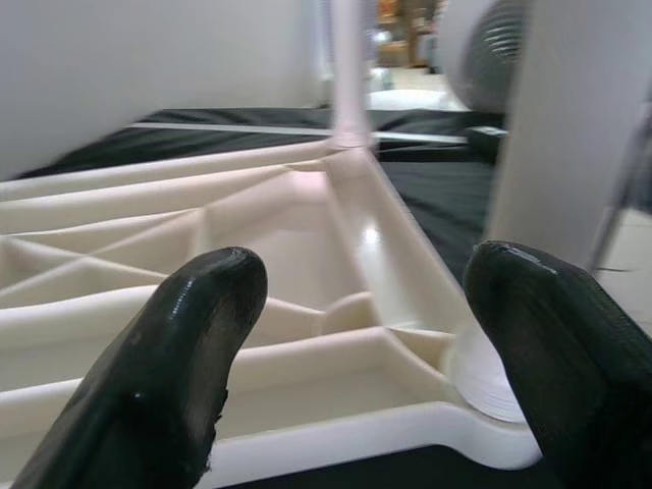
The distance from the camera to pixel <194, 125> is 85.4 cm.
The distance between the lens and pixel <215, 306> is 7.3 cm.
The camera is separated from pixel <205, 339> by 6.7 cm.
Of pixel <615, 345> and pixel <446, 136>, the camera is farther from pixel <446, 136>.
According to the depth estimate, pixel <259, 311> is 10.0 cm from the camera.
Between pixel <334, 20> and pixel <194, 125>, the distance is 51.4 cm.
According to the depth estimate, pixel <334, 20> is 42.6 cm from the camera.
